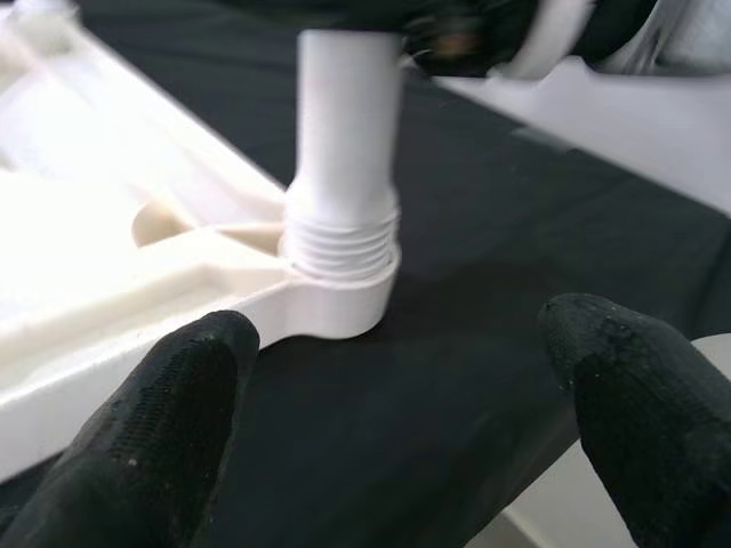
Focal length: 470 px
Tell me the distance between the surface at column 388, row 224 and the surface at column 251, row 355. Roughly is fine. Write numbers in words. one hundred nine millimetres
Of the surface at column 394, row 335 and the surface at column 347, row 411, which has the smaller depth? the surface at column 347, row 411
What distance separates the surface at column 703, row 264 from the surface at column 394, row 335? Roughly is fine. Write numbers in words. two hundred forty-six millimetres
Depth ordering question: the surface at column 26, row 90 in front of the surface at column 388, row 224 relative to the camera? no
Can you tell if the surface at column 703, row 264 is closer to the camera than the surface at column 264, row 227? no
